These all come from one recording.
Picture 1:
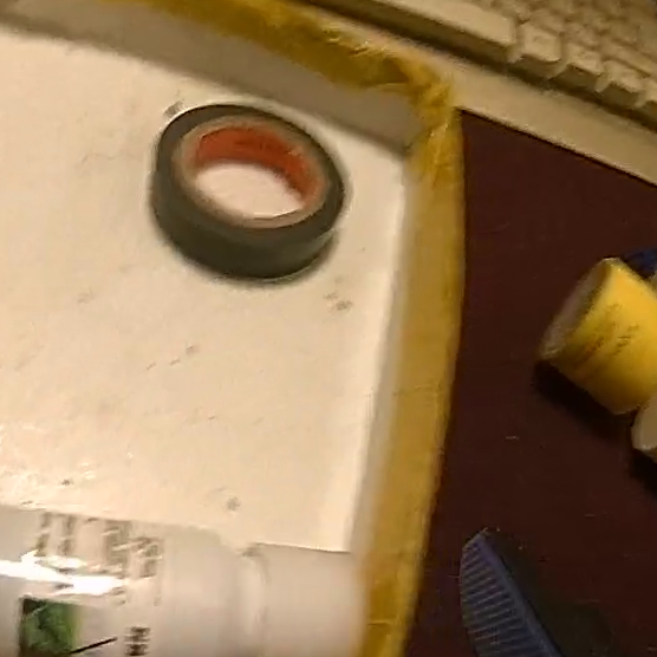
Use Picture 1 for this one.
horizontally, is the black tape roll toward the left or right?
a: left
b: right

a: left

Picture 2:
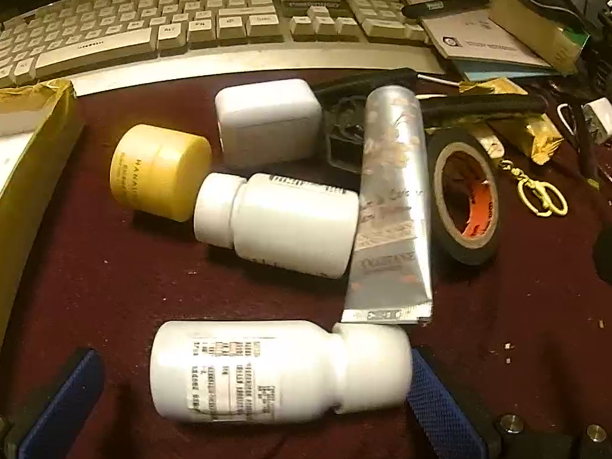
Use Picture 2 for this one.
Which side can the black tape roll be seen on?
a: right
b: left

a: right

